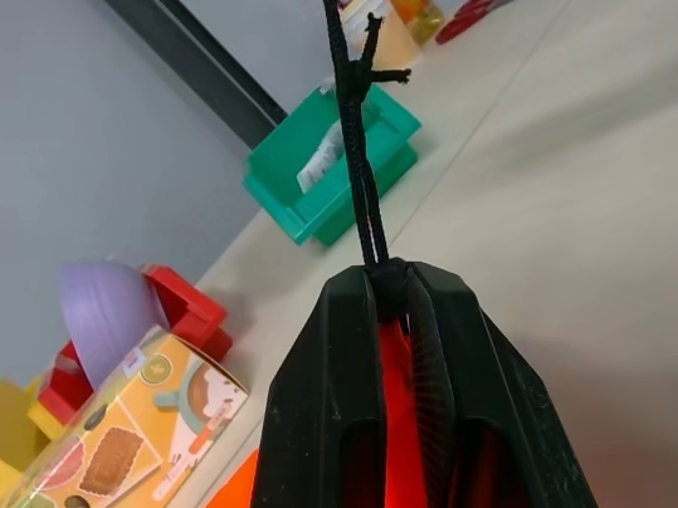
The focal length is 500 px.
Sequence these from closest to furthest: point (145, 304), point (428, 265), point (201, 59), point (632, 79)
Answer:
point (428, 265) < point (632, 79) < point (145, 304) < point (201, 59)

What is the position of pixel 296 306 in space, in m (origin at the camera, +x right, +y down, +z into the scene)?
(-0.029, 0.036, 0.339)

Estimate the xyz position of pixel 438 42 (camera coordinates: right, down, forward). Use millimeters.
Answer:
(119, -254, 585)

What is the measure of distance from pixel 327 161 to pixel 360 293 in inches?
12.63

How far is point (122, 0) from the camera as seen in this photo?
827mm

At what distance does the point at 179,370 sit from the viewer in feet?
0.90

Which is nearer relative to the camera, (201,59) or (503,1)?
(503,1)

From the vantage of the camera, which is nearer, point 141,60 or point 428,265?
point 428,265

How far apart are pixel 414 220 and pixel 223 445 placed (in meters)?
0.17

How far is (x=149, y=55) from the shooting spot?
88.1 centimetres

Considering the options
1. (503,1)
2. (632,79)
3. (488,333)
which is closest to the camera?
(488,333)

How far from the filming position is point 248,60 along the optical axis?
905 millimetres

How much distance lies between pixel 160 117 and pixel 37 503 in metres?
0.76

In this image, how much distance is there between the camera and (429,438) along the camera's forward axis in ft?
0.23

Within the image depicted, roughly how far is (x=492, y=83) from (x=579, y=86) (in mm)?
111

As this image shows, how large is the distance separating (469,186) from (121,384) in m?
0.22

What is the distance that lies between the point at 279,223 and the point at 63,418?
19.0 cm

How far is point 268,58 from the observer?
92.5 centimetres

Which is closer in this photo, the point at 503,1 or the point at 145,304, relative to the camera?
the point at 145,304

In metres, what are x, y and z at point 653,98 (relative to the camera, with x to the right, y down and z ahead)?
(0.138, -0.068, 0.213)

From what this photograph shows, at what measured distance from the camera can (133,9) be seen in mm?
833

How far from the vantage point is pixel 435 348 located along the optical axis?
71mm

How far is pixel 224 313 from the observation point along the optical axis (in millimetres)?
347
